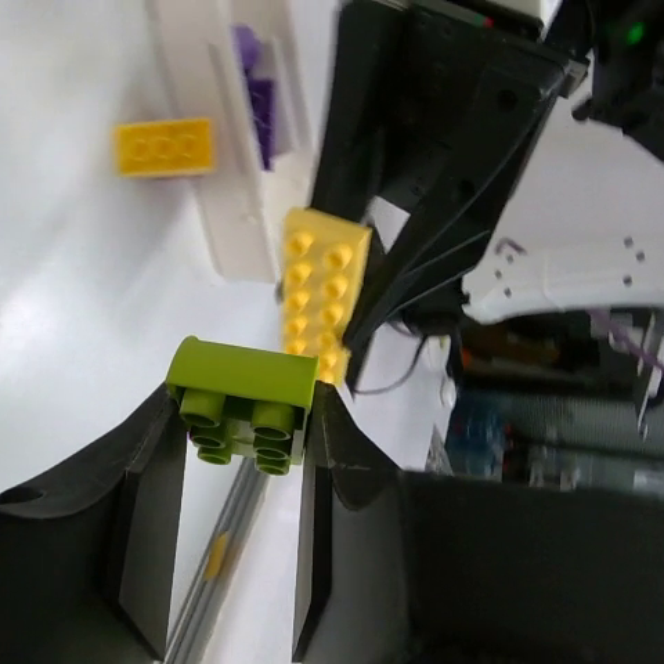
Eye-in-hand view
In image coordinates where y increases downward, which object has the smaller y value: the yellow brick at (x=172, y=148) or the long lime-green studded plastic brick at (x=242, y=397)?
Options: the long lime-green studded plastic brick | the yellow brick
the yellow brick
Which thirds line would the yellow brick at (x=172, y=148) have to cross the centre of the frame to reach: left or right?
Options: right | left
right
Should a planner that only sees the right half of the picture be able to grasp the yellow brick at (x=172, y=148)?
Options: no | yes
no
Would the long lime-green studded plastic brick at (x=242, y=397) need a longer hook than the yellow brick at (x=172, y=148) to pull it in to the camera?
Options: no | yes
no
